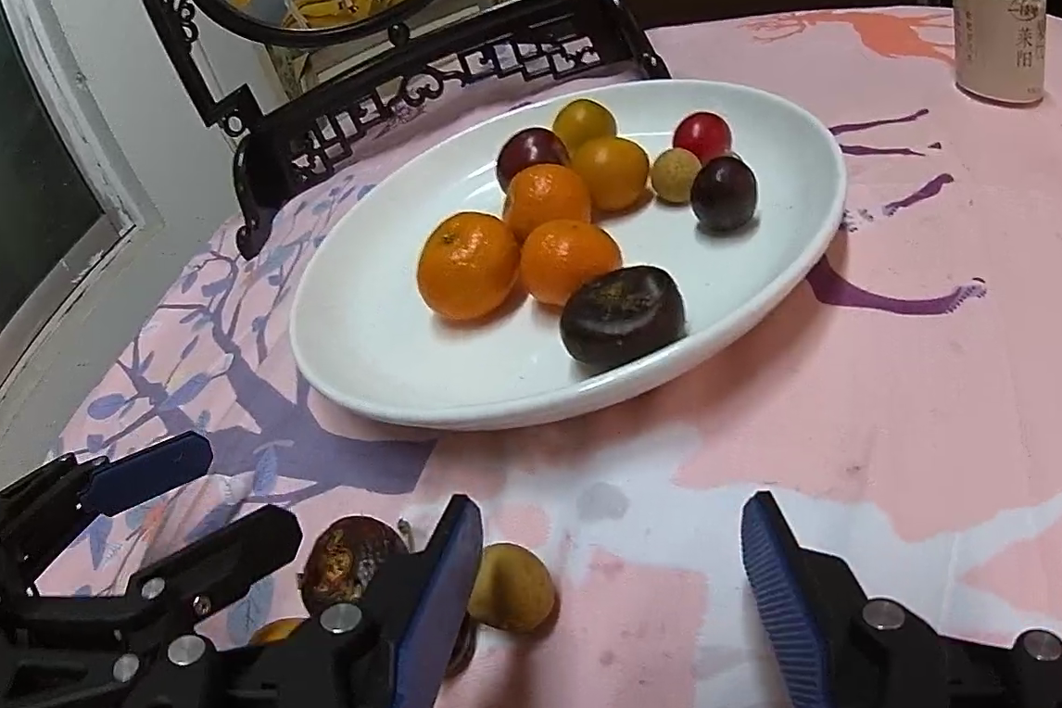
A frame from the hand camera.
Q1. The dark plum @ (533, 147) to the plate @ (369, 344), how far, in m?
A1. It comes to 0.124 metres.

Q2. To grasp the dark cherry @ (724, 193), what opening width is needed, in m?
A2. I'd say 0.027 metres.

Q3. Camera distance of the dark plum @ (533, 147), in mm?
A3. It's about 267 millimetres away.

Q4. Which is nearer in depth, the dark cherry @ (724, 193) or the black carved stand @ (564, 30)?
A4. The dark cherry is nearer.

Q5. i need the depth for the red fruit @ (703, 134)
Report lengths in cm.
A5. I'd say 25.7 centimetres.

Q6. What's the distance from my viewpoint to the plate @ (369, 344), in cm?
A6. I'd say 23.9 centimetres.

